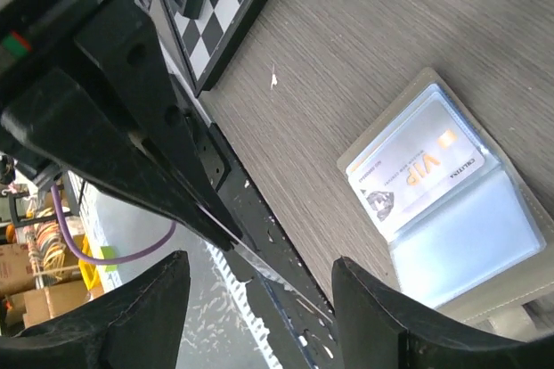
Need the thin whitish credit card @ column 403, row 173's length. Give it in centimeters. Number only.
8.9
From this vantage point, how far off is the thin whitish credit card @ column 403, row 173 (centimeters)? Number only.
27.4
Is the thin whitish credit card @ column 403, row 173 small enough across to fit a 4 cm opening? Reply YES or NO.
NO
